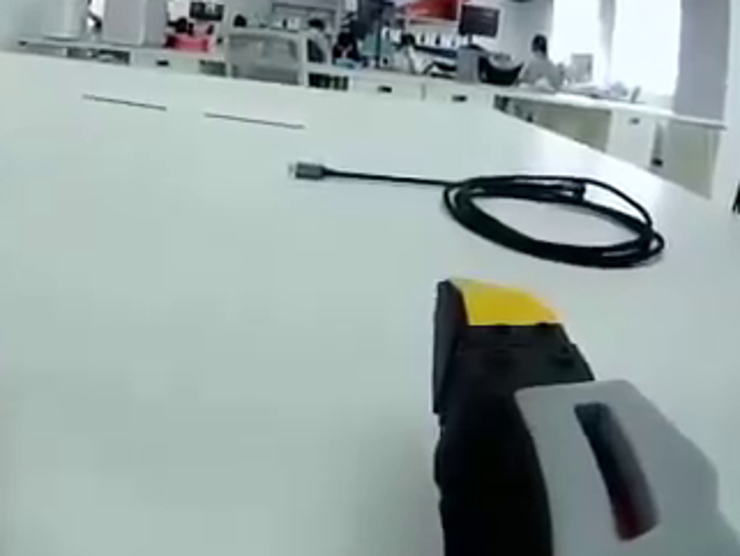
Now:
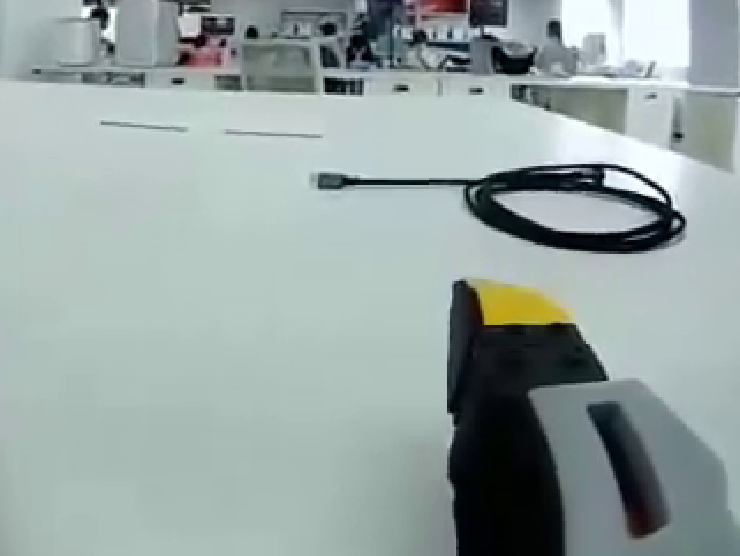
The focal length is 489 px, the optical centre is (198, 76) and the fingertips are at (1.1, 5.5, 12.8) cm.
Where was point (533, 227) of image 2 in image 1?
[512, 234]
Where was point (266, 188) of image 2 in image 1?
[249, 175]
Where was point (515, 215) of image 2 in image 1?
[495, 221]
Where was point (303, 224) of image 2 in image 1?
[287, 216]
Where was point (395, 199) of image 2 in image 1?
[374, 195]
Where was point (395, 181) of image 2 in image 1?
[375, 176]
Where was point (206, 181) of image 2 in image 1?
[183, 161]
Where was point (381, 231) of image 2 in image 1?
[358, 226]
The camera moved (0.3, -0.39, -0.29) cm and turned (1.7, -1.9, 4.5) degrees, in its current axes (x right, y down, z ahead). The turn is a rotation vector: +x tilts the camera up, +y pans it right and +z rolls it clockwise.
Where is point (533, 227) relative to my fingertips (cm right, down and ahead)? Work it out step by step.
In image 1: (512, 234)
Lens distortion: too large to triangulate
Estimated depth ~ 21.4 cm
Right of the camera ~ 18.5 cm
Down from the camera ~ 8.3 cm
Offset = (right, down, depth) - fingertips = (18.5, 8.3, 21.4) - (1.1, 5.5, 12.8) = (17.4, 2.8, 8.6) cm
Between the fingers? no
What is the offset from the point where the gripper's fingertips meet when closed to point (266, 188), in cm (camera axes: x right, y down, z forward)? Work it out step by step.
In image 1: (249, 175)
Lens distortion: small
Without the rotation = (249, 175) rotated by (-1.7, 1.9, -4.5) degrees = (274, 186)
Parallax in x = 274 - 266 = 8 px, too small to triangulate
Estimated depth ~ 35.6 cm
Right of the camera ~ 5.1 cm
Down from the camera ~ 8.3 cm
Offset = (right, down, depth) - fingertips = (5.1, 8.3, 35.6) - (1.1, 5.5, 12.8) = (4.0, 2.8, 22.8) cm
Between the fingers? no
